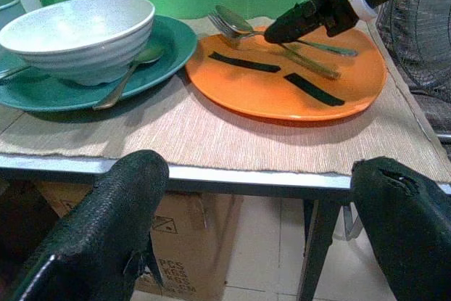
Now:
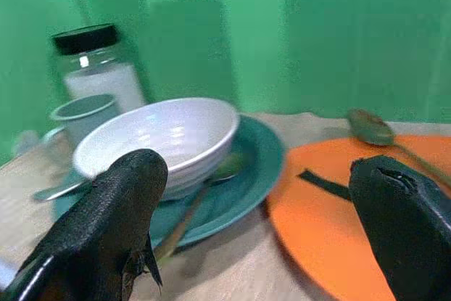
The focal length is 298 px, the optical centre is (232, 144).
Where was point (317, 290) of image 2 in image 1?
[229, 115]
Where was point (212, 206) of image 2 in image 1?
[142, 79]
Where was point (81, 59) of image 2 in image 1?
out of view
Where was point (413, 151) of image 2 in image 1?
hidden
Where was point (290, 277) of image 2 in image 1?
[210, 112]
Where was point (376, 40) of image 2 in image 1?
out of view
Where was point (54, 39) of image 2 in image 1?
out of view
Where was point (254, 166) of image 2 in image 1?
[172, 50]
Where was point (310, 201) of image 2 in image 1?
[219, 70]
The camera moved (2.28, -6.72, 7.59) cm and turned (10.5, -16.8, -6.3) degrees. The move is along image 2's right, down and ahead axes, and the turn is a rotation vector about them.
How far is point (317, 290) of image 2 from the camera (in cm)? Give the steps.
Same point in image 1: (229, 115)
Lens distortion: small
Corrected for the turn = (229, 115) rotated by (-10.5, 16.8, 6.3) degrees = (319, 175)
Parallax in y = 175 - 290 = -115 px
Pixels from centre = 175 - 144 = 31 px
Depth = (focal length * move down - pixels from centre * move ahead) / parallax = (298 * (-6.72) - 31 * 7.59) / (-115) = (-2002.56 - 235.29) / (-115) = -2237.85 / (-115) = 19.5 cm
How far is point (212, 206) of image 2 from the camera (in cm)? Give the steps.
Same point in image 1: (142, 79)
Lens distortion: small
Corrected for the turn = (142, 79) rotated by (-10.5, 16.8, 6.3) degrees = (237, 132)
Parallax in y = 132 - 206 = -74 px
Pixels from centre = 132 - 144 = -12 px
Depth = (focal length * move down - pixels from centre * move ahead) / parallax = (298 * (-6.72) - (-12) * 7.59) / (-74) = (-2002.56 - (-91.08)) / (-74) = -1911.48 / (-74) = 25.8 cm
